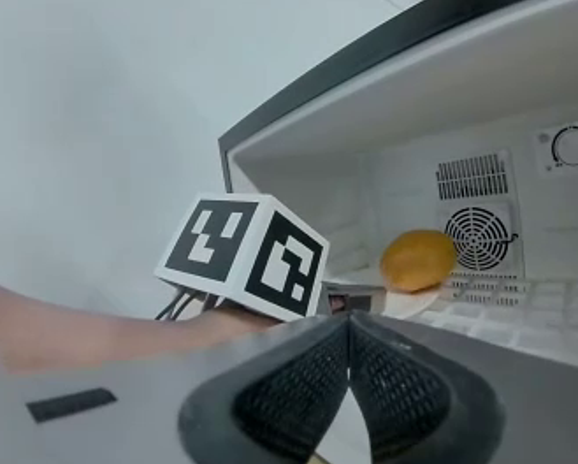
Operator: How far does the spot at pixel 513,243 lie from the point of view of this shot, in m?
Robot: approx. 0.222 m
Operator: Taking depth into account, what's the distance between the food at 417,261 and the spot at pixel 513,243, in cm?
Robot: approx. 11.3 cm
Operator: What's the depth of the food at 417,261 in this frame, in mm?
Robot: approx. 245 mm
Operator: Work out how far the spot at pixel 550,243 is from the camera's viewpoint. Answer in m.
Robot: approx. 0.190 m
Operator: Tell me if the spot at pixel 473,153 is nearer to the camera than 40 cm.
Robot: yes
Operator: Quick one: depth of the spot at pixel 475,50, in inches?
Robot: approx. 3.0 in
